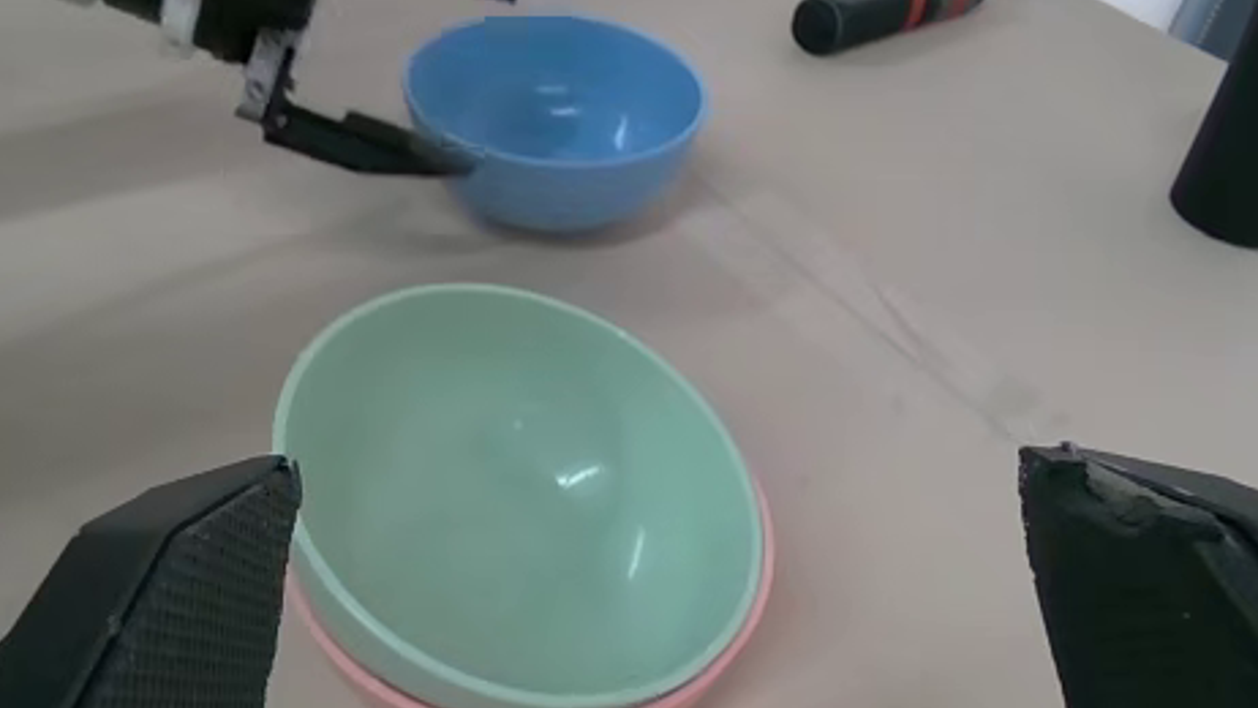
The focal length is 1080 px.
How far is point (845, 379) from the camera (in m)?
0.419
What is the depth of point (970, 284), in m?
0.469
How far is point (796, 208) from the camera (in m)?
0.497
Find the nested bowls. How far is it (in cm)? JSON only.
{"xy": [518, 488], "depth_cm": 34.5}
